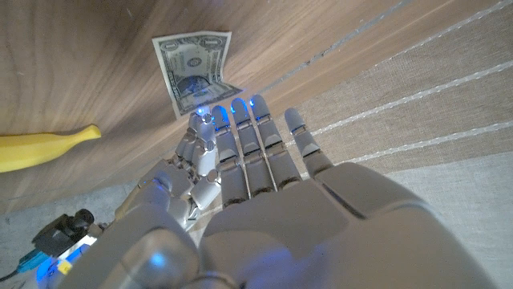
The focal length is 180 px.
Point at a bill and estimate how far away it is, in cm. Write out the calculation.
Position in the image: (195, 67)
Edges: (163, 78), (224, 59)
Size in the image = √((224 − 163)² + (78 − 59)²) = 64 px
True size ≈ 6.7 cm
Distance from the camera = focal length × true size / size in the image = 180 × 6.7 / 64 = 18.8 cm
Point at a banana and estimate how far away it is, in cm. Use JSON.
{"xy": [48, 148], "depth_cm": 20.1}
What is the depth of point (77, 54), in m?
0.126
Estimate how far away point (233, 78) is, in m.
0.242
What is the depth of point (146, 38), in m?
0.135
